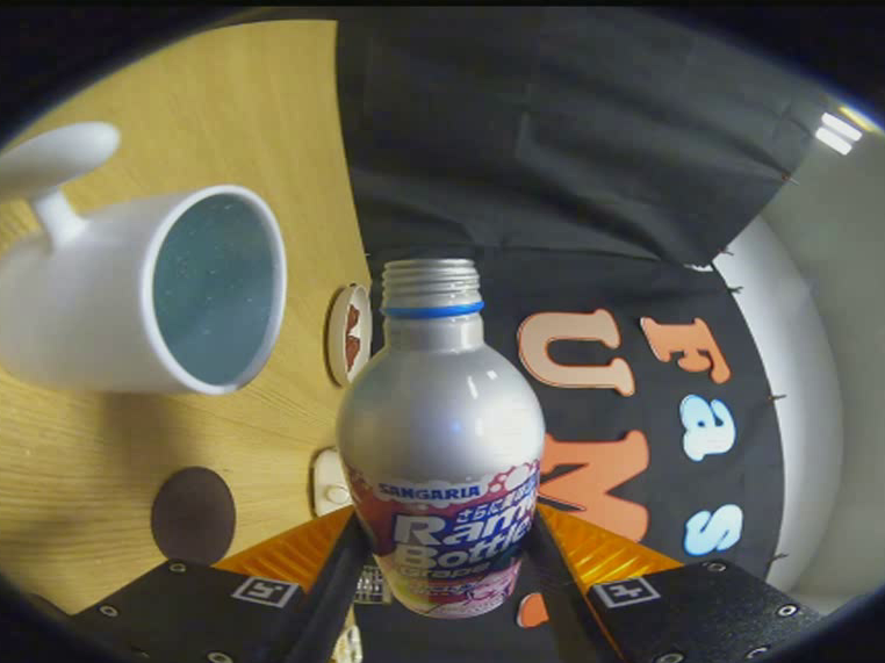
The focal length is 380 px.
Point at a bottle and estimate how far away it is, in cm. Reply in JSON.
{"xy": [441, 412], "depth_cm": 9.4}
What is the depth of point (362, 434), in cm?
10.0
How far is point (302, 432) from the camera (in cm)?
43.4
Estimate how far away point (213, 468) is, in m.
0.23
